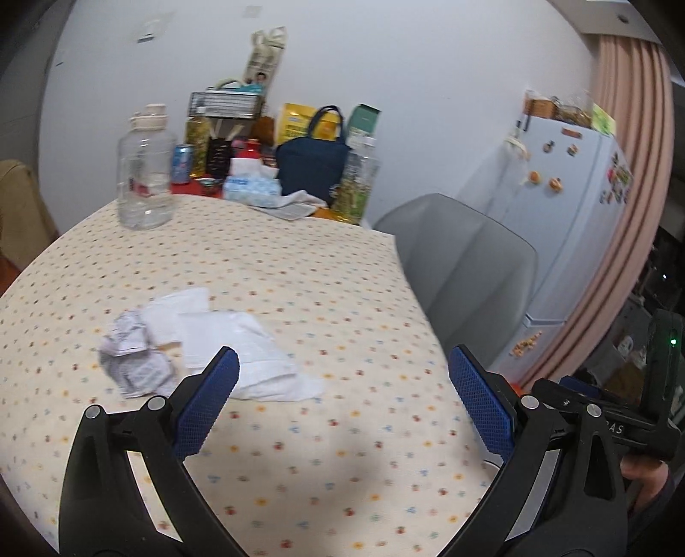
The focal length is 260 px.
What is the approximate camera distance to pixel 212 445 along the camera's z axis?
0.519ft

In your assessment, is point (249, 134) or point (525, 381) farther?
point (525, 381)

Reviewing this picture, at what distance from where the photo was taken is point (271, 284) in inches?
14.19

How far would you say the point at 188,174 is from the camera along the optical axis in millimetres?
623

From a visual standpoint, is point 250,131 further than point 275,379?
Yes

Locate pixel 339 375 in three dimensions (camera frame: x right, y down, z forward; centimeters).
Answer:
(-0.3, 10.6, 26.3)

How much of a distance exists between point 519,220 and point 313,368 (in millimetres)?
1141

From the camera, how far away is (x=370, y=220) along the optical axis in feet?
3.764

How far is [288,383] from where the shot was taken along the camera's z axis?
0.753 feet

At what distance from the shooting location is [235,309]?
0.986ft

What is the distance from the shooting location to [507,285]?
519 millimetres

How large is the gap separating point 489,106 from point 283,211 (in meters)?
1.072

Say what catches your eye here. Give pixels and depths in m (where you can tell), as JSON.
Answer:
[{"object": "crumpled grey paper ball", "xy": [132, 355], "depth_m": 0.156}, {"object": "fridge", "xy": [569, 201]}, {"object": "navy bag", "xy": [313, 167], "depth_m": 0.670}, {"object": "clear jar", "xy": [146, 171]}, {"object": "flat white tissue", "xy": [230, 343]}, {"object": "dotted tablecloth", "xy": [299, 299], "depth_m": 0.353}]

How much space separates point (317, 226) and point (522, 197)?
3.198 feet

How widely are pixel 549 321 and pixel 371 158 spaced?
1077 millimetres

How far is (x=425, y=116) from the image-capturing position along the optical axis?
0.925 meters

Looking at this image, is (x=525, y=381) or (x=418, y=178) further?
(x=525, y=381)

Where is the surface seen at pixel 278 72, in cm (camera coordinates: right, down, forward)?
(-24.0, -76.4, 76.0)
